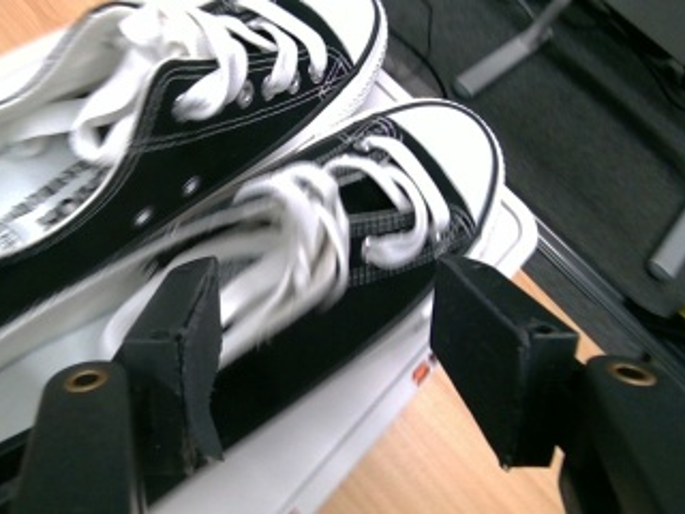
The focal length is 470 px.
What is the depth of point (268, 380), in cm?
17.5
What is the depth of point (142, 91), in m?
0.14
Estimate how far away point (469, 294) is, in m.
0.09
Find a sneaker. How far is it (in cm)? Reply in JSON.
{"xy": [180, 91], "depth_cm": 14.9}
